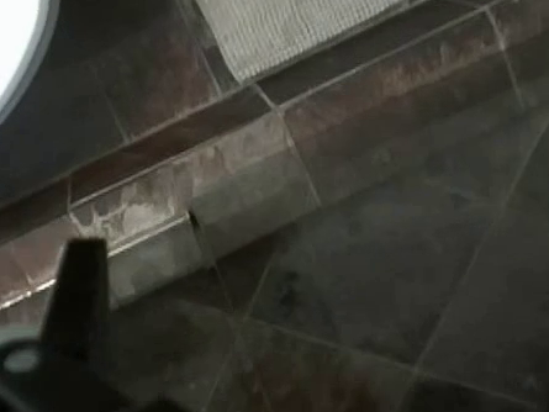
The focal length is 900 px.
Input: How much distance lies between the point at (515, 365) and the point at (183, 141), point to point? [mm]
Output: about 721 mm
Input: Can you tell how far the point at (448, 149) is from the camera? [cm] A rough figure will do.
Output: about 143 cm
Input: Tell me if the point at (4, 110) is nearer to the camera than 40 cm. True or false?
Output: false
